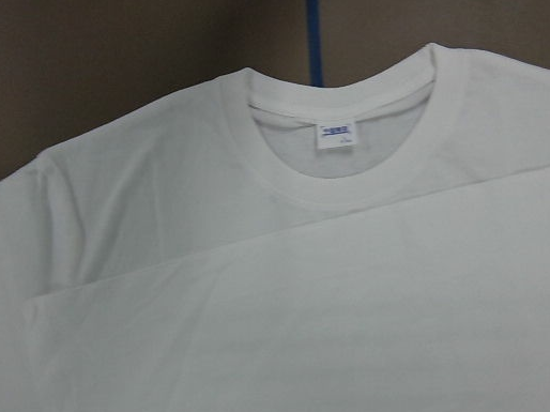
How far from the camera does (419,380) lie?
1.172 ft

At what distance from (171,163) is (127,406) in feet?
0.62

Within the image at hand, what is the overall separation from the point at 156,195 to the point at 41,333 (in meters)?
0.14

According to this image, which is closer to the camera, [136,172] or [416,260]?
[416,260]

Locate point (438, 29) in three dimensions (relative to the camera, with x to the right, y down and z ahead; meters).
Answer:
(0.130, -0.141, 0.391)

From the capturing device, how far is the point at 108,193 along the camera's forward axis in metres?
0.40

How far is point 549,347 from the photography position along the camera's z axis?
1.150ft

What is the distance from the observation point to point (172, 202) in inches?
15.56

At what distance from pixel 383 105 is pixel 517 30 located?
0.12 metres

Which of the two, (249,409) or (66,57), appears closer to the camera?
(249,409)

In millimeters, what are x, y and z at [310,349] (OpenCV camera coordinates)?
(27, 106, 368)

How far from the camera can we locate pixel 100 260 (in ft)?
1.30

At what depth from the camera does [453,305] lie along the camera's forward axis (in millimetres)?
360

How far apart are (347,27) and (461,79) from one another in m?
0.10

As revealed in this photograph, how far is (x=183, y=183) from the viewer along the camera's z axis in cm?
39.6

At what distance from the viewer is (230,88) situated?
1.320 feet

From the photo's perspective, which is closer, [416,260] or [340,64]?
[416,260]

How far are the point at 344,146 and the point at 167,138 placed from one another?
5.62 inches

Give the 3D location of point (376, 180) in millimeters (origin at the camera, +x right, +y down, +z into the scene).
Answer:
(78, -20, 379)

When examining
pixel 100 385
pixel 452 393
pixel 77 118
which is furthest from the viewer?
pixel 77 118

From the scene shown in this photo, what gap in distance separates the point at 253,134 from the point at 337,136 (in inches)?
2.65

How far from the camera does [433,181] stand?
375mm

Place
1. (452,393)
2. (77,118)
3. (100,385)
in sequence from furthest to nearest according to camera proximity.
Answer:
(77,118) → (100,385) → (452,393)
